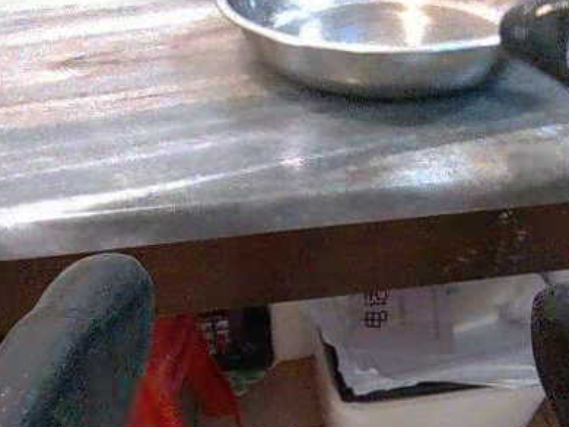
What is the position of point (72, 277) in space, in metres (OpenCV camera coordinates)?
(-0.031, 0.009, 0.086)

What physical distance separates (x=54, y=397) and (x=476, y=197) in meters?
0.179

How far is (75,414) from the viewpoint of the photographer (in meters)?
0.067

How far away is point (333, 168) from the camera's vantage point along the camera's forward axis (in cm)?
21.5

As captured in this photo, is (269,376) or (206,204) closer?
(206,204)

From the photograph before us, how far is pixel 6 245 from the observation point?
204mm

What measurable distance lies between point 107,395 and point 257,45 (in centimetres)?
20.1

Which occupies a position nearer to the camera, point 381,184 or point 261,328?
point 381,184

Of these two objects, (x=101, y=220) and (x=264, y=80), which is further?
(x=264, y=80)

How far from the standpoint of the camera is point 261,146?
227mm

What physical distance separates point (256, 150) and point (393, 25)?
0.115 metres

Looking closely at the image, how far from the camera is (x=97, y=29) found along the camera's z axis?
322 millimetres

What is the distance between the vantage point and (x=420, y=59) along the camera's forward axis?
0.221 metres

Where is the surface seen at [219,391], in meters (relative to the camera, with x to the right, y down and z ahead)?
(-0.099, 0.272, 0.892)

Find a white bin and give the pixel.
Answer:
(447, 400)

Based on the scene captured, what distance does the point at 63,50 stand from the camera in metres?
0.305

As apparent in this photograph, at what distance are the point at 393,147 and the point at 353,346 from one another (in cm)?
54.6

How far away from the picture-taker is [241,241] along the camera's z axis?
0.214 meters

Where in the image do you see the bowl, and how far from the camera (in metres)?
[394, 9], 0.307 metres
